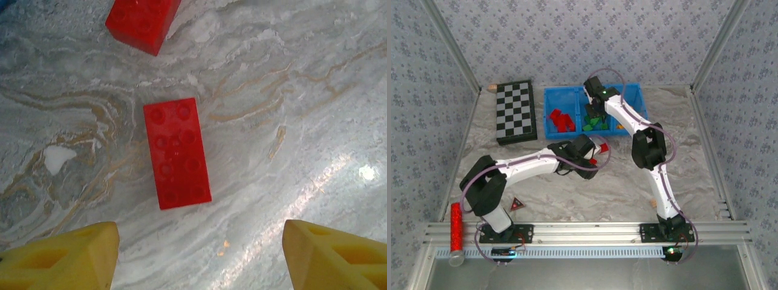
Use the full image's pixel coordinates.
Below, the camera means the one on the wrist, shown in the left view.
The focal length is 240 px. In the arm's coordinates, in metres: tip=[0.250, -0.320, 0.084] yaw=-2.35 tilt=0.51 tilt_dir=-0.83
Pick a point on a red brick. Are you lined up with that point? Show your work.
Red brick: at (176, 154)
Spot straight below the gripper: (197, 203)
Error right in the picture ≈ -0.013 m
Error up in the picture ≈ 0.033 m
Picture right, in the arm's axes = (cos(yaw), sin(yaw)) = (cos(-2.35), sin(-2.35)) = (-0.703, -0.711)
Picture up, in the arm's axes = (-sin(yaw), cos(yaw)) = (0.711, -0.703)
Move = error right · picture right + error up · picture up = -0.013 · (-0.703, -0.711) + 0.033 · (0.711, -0.703) = (0.033, -0.014) m
Goal = tip + move = (0.250, -0.320) + (0.033, -0.014) = (0.283, -0.334) m
Distance to move = √(0.033² + (-0.014)²) = 0.036 m
Lined up (within 0.02 m)? 0.036 ≥ 0.02, so no
